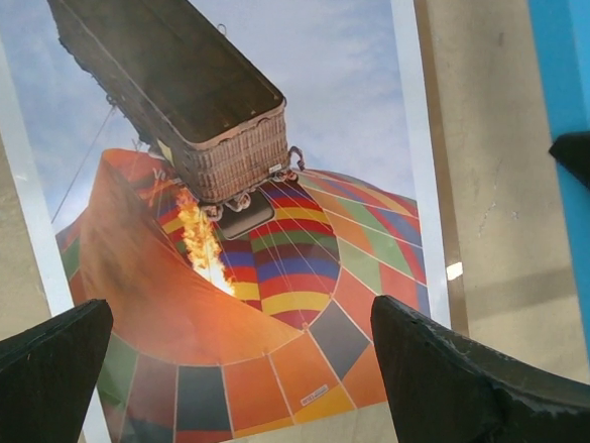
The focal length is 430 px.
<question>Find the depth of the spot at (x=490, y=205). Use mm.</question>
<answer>361 mm</answer>
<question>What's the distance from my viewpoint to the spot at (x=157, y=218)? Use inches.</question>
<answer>12.0 in</answer>
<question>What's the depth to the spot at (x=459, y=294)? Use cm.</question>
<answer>36.5 cm</answer>
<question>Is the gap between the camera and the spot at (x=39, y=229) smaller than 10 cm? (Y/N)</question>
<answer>N</answer>
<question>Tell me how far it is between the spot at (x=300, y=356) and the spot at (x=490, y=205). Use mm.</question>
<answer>196 mm</answer>
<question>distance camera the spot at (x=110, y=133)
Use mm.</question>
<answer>291 mm</answer>
